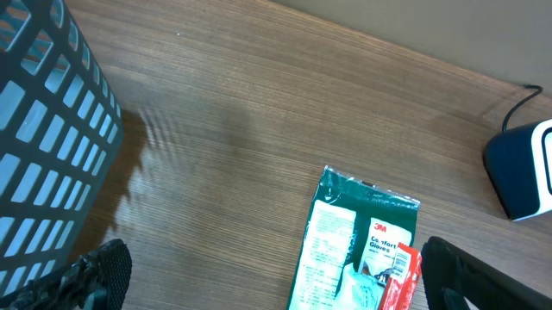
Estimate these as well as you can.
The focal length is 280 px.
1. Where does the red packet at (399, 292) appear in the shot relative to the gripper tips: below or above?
below
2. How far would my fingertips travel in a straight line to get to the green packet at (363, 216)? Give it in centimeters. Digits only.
27.5
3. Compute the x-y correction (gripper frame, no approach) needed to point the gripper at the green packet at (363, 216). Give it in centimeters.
10.8 to the right; 14.7 down
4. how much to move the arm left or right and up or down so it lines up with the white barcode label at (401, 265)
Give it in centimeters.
15.1 to the right; 19.4 down
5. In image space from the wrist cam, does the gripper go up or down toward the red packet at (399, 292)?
down
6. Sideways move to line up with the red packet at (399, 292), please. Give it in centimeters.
14.5 to the right
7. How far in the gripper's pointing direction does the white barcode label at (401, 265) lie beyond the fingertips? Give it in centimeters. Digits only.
17.1
